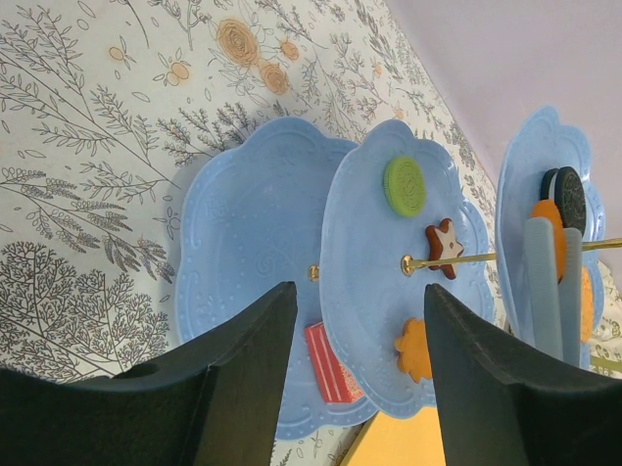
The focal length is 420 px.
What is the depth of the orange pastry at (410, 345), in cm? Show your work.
Real size ≈ 3.9 cm
Opposite edges: (407, 321), (416, 382)
Size in the image = √((416 - 407)² + (382 - 321)²) = 62 px
Depth = focal length × real size / size in the image = 420 × 3.9 / 62 = 26.4 cm
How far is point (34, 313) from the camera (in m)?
0.224
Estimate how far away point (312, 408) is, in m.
0.340
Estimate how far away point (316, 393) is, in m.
0.350
